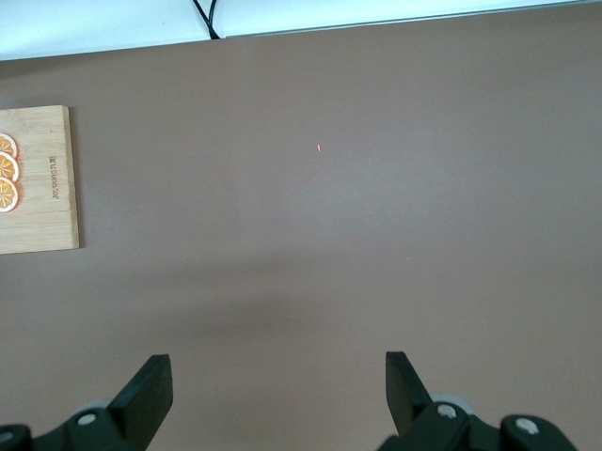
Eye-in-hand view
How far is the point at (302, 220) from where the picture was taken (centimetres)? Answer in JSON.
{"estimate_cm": 59.7}

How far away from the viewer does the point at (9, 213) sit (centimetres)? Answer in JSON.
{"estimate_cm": 59.9}

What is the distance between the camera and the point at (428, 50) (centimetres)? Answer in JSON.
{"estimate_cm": 57.9}

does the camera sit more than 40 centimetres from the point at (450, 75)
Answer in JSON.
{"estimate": true}

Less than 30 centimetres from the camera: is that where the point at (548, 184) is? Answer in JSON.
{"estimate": false}

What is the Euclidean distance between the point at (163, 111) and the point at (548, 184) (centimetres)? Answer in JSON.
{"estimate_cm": 63.8}

